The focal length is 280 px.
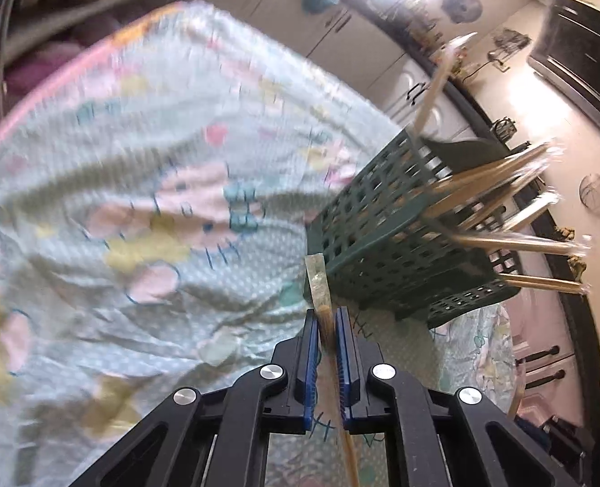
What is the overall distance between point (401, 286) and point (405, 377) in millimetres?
141

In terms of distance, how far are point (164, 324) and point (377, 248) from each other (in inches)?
5.11

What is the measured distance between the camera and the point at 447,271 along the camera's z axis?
0.592 ft

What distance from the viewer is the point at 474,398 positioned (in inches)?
2.18

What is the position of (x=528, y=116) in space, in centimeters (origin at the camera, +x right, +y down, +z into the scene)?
(122.0, -71.9, 100.9)

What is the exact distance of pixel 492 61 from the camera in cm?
126.7

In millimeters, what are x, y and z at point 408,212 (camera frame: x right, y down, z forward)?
(57, -17, 139)

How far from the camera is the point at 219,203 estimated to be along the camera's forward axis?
0.197 m

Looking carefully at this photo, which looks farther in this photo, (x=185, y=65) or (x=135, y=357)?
(x=185, y=65)

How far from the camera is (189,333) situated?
14.3 cm

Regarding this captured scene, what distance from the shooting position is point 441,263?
17.0 centimetres

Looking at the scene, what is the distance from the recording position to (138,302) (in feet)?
0.438

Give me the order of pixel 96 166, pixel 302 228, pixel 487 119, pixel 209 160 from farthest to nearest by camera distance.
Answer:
pixel 487 119, pixel 302 228, pixel 209 160, pixel 96 166

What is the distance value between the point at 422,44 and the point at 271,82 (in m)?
1.844

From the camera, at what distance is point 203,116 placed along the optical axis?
230 mm

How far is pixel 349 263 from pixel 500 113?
5.606 ft

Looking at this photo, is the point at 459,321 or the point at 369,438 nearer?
the point at 369,438

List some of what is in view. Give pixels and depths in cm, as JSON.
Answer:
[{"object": "standing pairs", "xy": [491, 180], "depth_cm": 15.7}, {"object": "basket", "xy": [382, 237], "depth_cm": 15.2}, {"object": "pale blue cartoon-cat tablecloth", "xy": [143, 219], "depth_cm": 15.7}]
